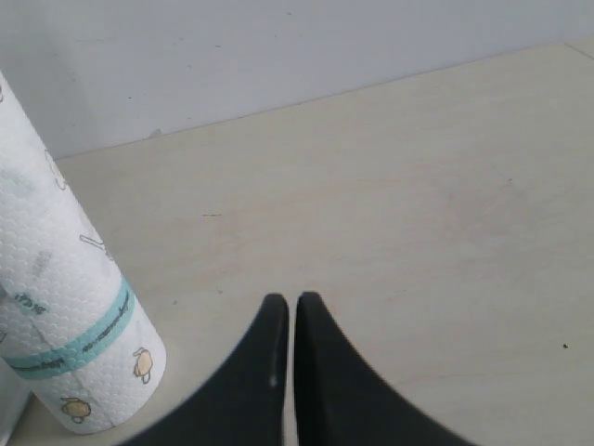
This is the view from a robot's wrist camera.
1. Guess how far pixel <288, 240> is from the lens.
It's about 42.4 cm away.
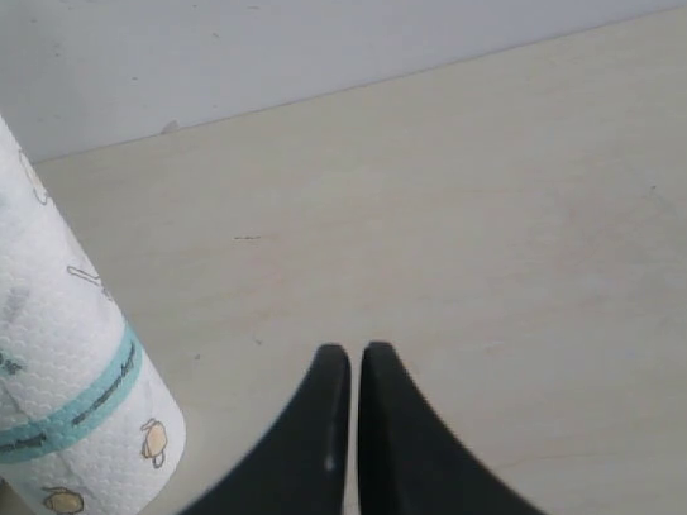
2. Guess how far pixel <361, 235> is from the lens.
It's about 45.4 cm away.
